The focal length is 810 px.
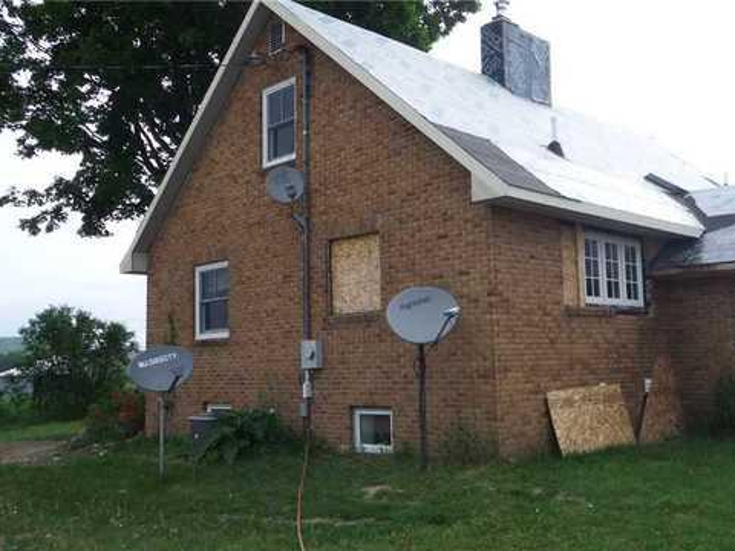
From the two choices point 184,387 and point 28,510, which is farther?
point 184,387

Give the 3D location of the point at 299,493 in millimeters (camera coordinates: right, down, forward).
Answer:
(-745, 2391, 8875)

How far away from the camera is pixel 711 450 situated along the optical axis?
35.2 ft

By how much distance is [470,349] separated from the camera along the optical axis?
1028cm

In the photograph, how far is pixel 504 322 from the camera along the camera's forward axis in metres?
10.2

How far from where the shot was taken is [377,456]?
11055 millimetres

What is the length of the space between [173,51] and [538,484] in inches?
646

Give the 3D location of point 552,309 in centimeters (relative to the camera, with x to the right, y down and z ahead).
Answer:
(255, 48, 1109)

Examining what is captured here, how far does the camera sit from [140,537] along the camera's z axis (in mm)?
7563

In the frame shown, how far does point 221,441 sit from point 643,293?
7104 millimetres

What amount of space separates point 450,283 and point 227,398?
5.22 meters

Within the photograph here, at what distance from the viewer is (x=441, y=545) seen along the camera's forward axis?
6432 millimetres

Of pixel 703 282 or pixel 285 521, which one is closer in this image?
pixel 285 521

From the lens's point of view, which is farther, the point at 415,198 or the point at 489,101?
the point at 489,101

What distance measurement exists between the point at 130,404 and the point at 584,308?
9.49 m

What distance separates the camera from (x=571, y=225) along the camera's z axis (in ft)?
38.1

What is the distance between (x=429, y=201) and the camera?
35.9ft

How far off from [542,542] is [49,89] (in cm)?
1826

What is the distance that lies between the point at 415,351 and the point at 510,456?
1.87 meters

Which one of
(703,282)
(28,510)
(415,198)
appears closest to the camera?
(28,510)

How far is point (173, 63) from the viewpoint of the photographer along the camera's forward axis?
2124cm

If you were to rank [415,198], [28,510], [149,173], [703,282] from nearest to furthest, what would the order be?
1. [28,510]
2. [415,198]
3. [703,282]
4. [149,173]

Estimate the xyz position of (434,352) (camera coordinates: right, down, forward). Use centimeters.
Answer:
(89, 103, 1075)
